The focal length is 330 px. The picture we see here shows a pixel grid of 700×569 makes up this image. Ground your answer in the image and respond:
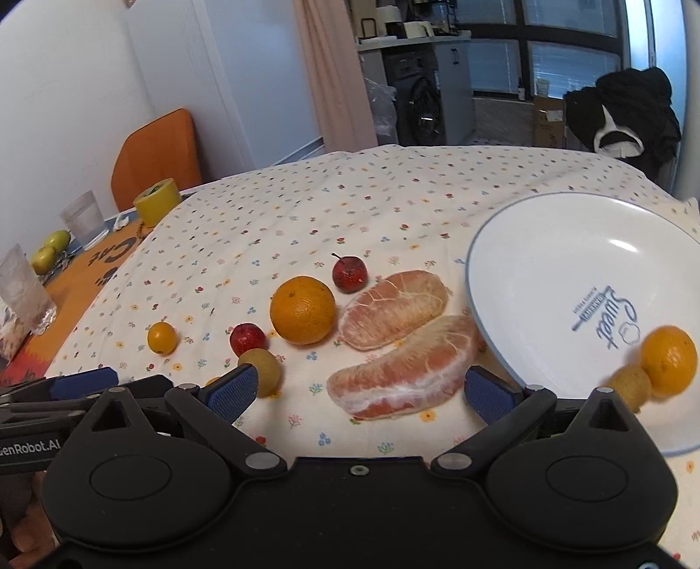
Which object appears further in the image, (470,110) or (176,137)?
(470,110)

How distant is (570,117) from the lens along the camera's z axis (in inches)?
31.26

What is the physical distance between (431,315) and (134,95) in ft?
4.62

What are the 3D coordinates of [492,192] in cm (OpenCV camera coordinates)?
(13.6, -9.9, 30.6)

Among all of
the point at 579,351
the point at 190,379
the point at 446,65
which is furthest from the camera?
the point at 446,65

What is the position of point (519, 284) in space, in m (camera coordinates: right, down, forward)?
(0.102, -0.003, 0.192)

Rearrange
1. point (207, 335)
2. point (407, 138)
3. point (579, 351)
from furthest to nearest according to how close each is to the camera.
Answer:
1. point (407, 138)
2. point (207, 335)
3. point (579, 351)

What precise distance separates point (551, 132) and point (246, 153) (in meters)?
2.03

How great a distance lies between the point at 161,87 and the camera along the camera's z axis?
86.5 cm

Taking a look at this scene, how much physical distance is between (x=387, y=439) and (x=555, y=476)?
11.3cm

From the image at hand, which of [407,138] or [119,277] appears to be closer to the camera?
[119,277]

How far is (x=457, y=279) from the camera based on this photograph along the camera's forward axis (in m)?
0.22

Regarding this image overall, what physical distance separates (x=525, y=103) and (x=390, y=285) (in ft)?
8.60

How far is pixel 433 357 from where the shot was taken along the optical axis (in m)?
0.16

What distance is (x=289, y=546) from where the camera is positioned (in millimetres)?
36

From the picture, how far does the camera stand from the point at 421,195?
0.32 metres

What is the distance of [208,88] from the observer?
0.78 meters

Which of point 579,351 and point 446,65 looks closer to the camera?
point 579,351

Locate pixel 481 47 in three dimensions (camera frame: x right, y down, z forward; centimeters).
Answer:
(97.5, -194.8, 195.6)

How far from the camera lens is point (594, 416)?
0.211ft

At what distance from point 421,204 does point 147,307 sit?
29.2cm

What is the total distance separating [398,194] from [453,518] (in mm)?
306

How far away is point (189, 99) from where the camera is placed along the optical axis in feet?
2.78
